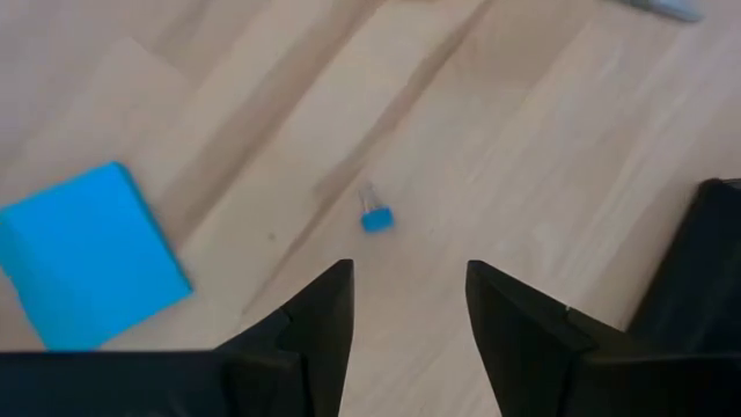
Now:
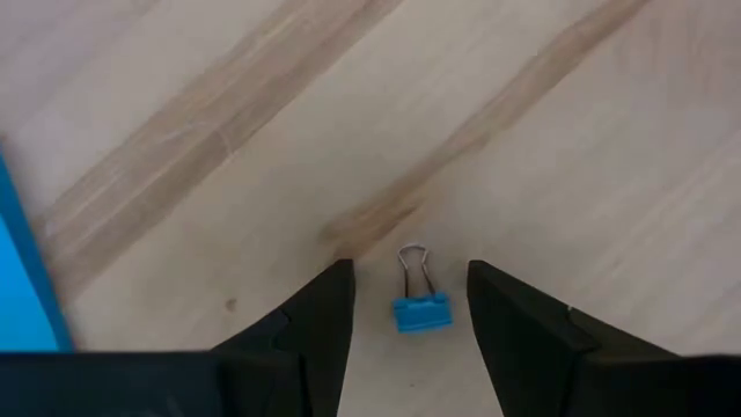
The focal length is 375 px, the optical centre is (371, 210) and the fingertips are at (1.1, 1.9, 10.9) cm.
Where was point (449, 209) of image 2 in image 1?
[379, 165]
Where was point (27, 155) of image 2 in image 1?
[144, 170]
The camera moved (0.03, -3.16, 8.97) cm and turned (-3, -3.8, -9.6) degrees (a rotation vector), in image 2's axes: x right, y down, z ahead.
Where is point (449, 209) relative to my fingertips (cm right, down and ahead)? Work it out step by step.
Match in image 1: (379, 165)
Lens distortion: small
With the camera's turn undone = (379, 165) rotated by (3, 3.8, 9.6) degrees = (413, 149)
Shift in y = 149 - 209 = -60 px
Pixels from centre = 149 - 210 = -61 px
Depth = (focal length · move down - pixels from centre · move ahead) / shift = (375 · (-3.16) - (-61) · 8.97) / (-60) = (-1185 - (-547.17)) / (-60) = -637.83 / (-60) = 10.6 cm
Right of the camera = (x - centre x) · depth / focal length = (449 - 371) · 10.6 / 375 = 2.2 cm
Down from the camera = (y - centre y) · depth / focal length = (209 - 210) · 10.6 / 375 = 0.0 cm
From the fingertips = (right, down, depth) - fingertips = (2.2, 0.0, 10.6) - (1.1, 1.9, 10.9) = (1.1, -1.9, -0.3) cm
Would closing now pinch that exact spot? no
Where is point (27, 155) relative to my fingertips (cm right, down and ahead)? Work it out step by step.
Match in image 1: (144, 170)
Lens distortion: small
With the camera's turn undone = (144, 170) rotated by (3, 3.8, 9.6) degrees = (186, 118)
Shift in x = 186 - 27 = 159 px
Pixels from centre = 186 - 371 = -185 px
Depth = (focal length · move right - pixels from centre · move ahead) / shift = (375 · 0.03 - (-185) · 8.97) / 159 = (11.25 - (-1659.45)) / 159 = 1670.7 / 159 = 10.5 cm
Right of the camera ≈ -9.8 cm
Down from the camera ≈ -1.5 cm
From the fingertips = (right, down, depth) - fingertips = (-9.8, -1.5, 10.5) - (1.1, 1.9, 10.9) = (-10.9, -3.4, -0.4) cm
Would closing now pinch that exact spot? no
